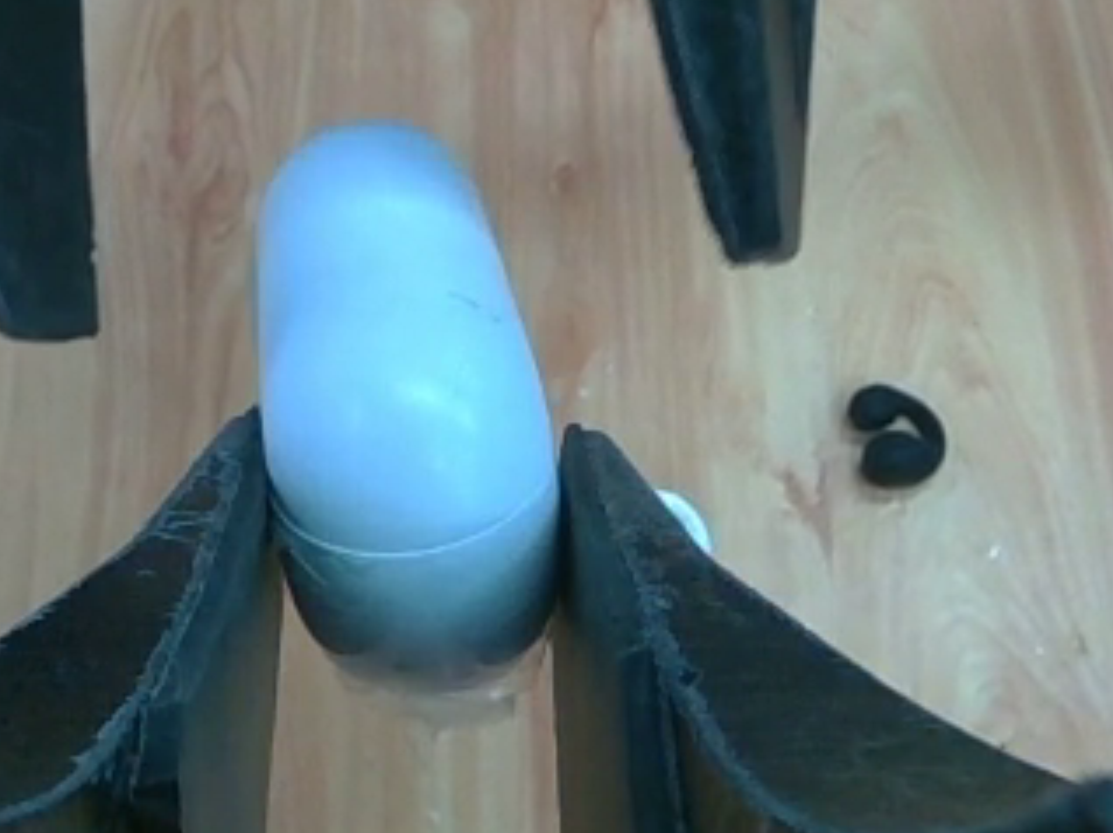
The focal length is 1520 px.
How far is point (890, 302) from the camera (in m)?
0.393
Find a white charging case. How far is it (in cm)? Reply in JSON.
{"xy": [400, 337], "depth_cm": 12.4}
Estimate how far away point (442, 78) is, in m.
0.443
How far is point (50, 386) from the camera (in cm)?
41.7
